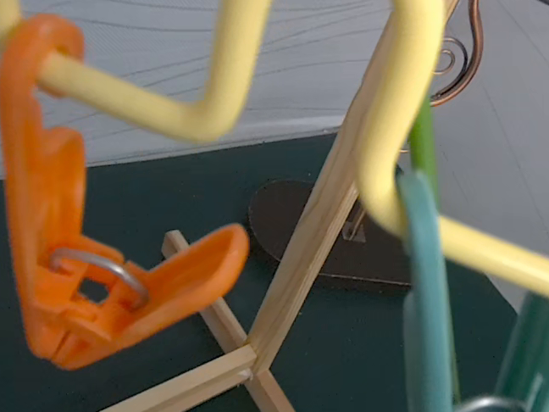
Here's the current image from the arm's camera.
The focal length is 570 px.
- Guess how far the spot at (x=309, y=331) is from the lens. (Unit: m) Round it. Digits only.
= 0.52
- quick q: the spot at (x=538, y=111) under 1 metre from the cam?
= yep
